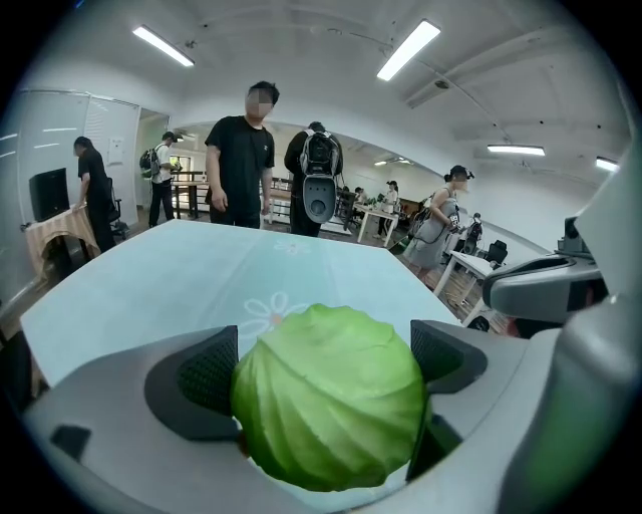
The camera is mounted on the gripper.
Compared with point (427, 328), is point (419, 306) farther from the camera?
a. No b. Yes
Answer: b. Yes
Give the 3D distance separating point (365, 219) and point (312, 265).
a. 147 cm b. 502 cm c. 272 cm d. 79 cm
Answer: c. 272 cm
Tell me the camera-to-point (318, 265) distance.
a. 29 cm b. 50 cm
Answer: b. 50 cm
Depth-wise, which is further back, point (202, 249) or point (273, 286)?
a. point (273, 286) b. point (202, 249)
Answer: b. point (202, 249)
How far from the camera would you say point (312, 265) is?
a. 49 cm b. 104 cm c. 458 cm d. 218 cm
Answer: a. 49 cm
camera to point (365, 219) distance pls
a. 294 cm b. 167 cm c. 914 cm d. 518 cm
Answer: a. 294 cm
